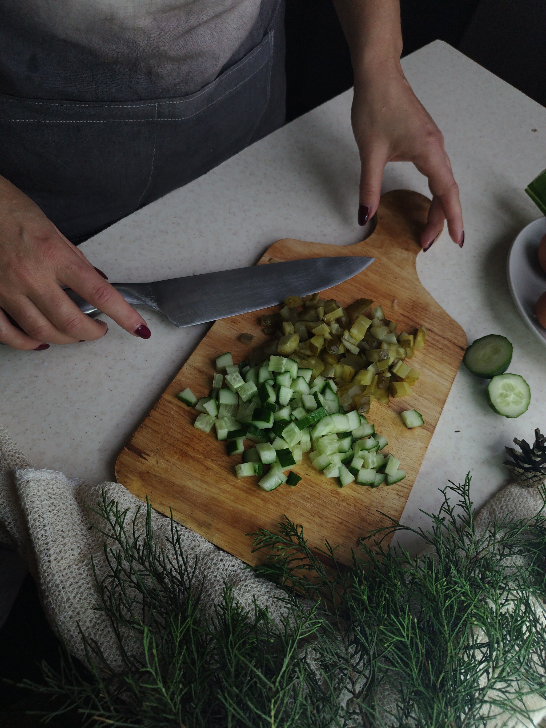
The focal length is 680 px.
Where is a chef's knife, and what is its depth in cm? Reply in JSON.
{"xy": [235, 289], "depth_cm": 59.8}
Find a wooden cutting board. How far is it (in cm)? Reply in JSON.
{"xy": [317, 496], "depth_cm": 55.2}
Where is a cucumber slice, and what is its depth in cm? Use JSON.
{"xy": [509, 394], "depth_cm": 59.8}
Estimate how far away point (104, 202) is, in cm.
66.4
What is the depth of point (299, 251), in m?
0.640
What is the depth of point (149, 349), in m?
0.593
